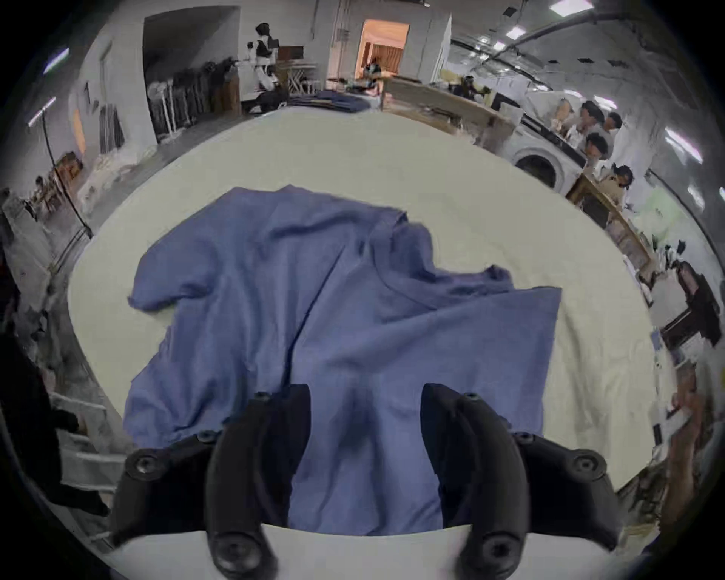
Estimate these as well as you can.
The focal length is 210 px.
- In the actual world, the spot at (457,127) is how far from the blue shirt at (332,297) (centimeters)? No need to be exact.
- Approx. 203 cm.
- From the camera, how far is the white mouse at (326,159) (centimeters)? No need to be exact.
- No white mouse in view, so I can't say.
